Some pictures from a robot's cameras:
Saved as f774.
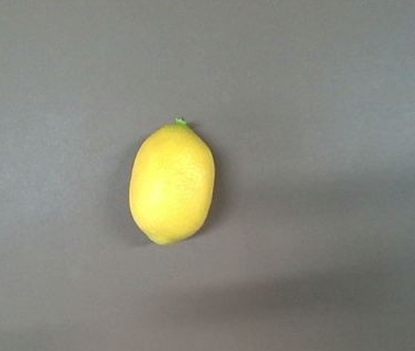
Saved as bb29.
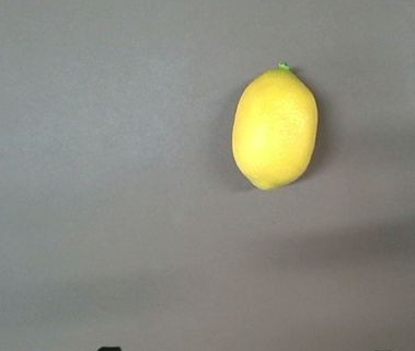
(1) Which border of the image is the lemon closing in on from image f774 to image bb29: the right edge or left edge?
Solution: Right edge
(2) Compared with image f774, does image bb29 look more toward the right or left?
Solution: Left
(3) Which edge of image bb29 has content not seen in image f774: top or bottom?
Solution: Bottom
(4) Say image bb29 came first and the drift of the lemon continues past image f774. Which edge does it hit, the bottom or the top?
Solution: The bottom
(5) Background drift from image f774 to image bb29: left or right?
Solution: Right
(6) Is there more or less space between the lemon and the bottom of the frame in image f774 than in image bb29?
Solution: Less
